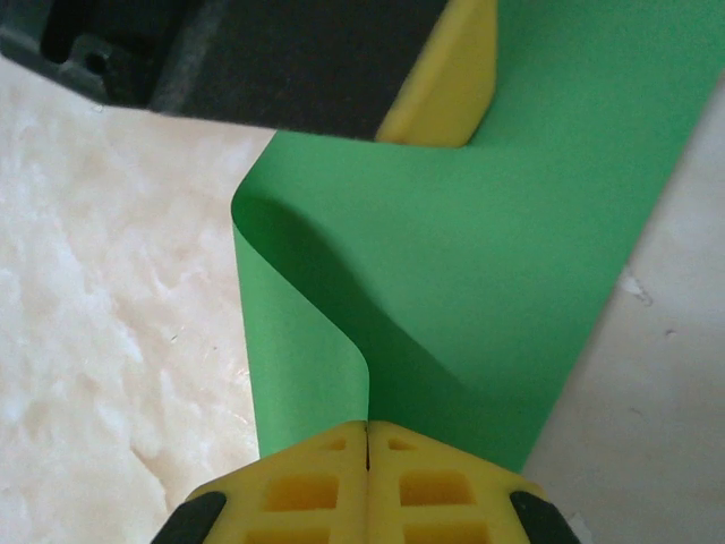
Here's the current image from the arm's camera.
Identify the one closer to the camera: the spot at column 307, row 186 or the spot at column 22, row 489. spot at column 307, row 186
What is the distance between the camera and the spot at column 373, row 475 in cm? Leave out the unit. 6.9
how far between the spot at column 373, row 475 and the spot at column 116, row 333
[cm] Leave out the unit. 11.7
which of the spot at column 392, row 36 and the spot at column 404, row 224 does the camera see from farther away spot at column 404, row 224
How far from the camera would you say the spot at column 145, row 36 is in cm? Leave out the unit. 6.6
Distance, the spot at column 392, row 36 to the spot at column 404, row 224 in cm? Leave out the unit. 5.0
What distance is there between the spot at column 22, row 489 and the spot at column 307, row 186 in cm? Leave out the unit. 15.3
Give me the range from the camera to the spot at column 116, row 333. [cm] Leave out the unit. 14.9
